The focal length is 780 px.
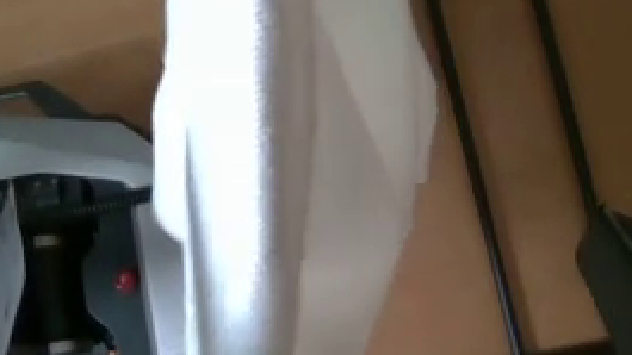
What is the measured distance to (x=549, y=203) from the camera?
4.026 feet

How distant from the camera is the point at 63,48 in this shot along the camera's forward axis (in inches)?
49.38

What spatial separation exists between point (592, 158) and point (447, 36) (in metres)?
0.293

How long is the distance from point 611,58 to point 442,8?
0.269 meters

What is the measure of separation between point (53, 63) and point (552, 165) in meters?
0.811

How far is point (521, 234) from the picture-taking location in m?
1.222

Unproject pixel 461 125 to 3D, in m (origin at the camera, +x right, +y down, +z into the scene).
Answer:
(0.225, -0.078, 1.242)

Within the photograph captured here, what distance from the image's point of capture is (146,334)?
0.994m

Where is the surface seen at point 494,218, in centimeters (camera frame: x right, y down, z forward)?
(27.7, 6.7, 122.6)

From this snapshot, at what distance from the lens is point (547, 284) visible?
121.0 cm

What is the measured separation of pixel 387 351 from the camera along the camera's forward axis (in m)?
1.201

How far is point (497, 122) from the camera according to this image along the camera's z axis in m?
1.246

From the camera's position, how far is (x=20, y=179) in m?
1.007

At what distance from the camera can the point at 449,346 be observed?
3.950 feet

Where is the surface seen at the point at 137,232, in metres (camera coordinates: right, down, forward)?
(-0.238, 0.074, 1.005)
